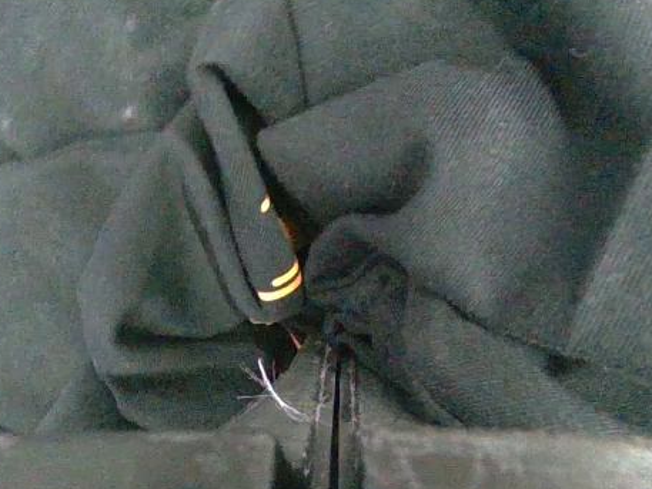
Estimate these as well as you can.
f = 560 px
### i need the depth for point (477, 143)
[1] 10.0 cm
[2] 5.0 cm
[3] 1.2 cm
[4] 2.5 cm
[1]

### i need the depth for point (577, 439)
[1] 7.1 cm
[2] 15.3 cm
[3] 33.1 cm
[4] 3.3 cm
[4]

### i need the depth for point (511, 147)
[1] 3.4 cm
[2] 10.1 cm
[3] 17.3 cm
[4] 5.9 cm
[2]

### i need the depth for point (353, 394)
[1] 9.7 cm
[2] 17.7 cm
[1]

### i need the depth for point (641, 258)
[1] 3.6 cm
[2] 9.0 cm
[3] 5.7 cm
[2]

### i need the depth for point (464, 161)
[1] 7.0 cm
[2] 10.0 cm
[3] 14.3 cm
[2]

